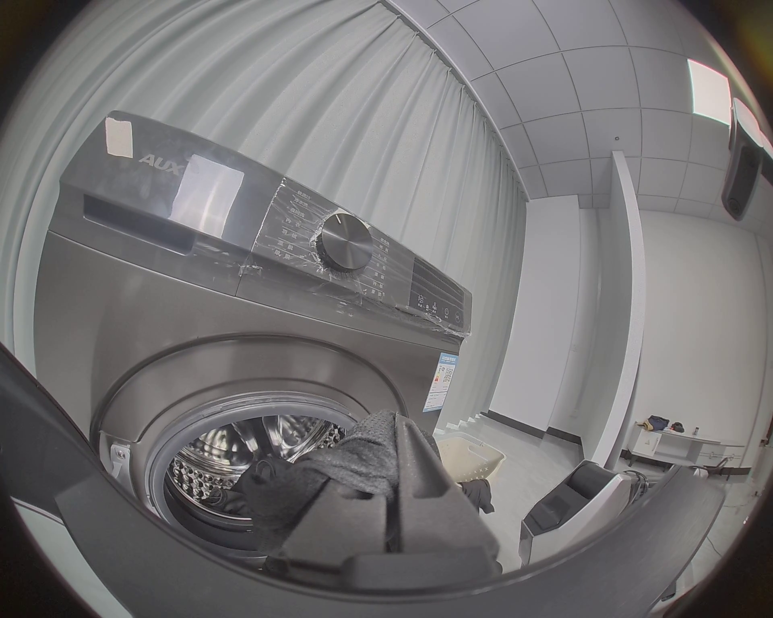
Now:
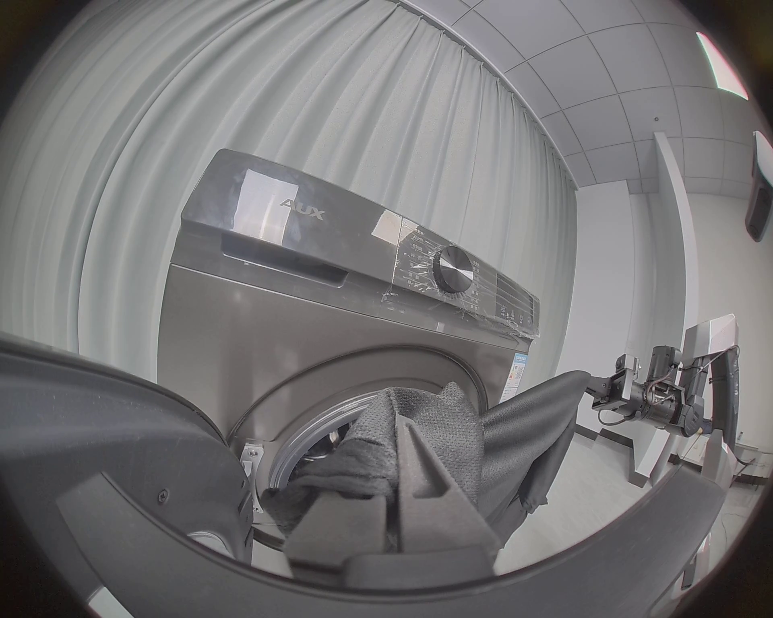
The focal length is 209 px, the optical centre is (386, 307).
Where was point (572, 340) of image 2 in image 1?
[516, 343]
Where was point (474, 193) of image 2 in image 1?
[421, 191]
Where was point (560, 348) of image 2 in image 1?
[504, 353]
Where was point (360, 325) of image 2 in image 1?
[212, 304]
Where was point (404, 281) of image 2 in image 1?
[270, 250]
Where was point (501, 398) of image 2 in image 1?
[426, 405]
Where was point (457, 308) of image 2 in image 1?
[351, 292]
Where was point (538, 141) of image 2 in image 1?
[493, 151]
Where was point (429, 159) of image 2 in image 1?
[376, 153]
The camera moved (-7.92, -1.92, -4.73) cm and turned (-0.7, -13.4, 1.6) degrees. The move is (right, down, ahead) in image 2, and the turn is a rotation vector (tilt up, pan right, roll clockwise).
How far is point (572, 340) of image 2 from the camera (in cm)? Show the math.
Same point in image 1: (516, 343)
Lens distortion: too large to triangulate
Depth by eye ≈ 180.0 cm
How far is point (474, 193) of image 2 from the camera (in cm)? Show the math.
Same point in image 1: (421, 191)
Lens distortion: too large to triangulate
Depth by eye ≈ 99.3 cm
